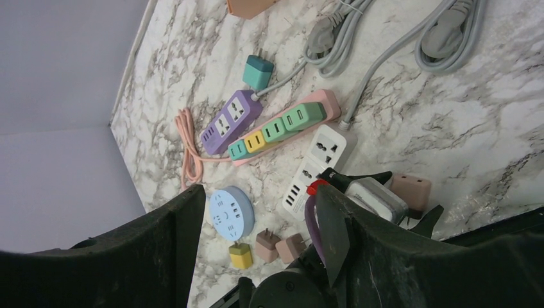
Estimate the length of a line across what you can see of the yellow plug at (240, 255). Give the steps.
Real size ~ 5.1 cm
Edges: (237, 244), (244, 269)
Apparent size = sqrt((244 - 237)**2 + (269 - 244)**2) = 26 px
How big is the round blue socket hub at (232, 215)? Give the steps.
Real size ~ 10.1 cm
Edges: (223, 188), (240, 237)
Apparent size = sqrt((240 - 223)**2 + (237 - 188)**2) = 52 px
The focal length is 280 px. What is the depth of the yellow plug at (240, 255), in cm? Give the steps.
Distance = focal length * real size / apparent size = 280 * 5.1 / 26 = 54.9 cm
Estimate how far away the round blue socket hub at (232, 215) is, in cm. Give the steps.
Distance = focal length * real size / apparent size = 280 * 10.1 / 52 = 54.4 cm
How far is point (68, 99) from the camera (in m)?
0.820
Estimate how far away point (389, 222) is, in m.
0.089
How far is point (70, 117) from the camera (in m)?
0.885
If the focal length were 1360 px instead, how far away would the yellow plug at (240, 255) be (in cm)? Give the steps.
Distance = focal length * real size / apparent size = 1360 * 5.1 / 26 = 266.8 cm
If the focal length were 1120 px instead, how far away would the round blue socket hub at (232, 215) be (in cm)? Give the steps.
Distance = focal length * real size / apparent size = 1120 * 10.1 / 52 = 217.5 cm
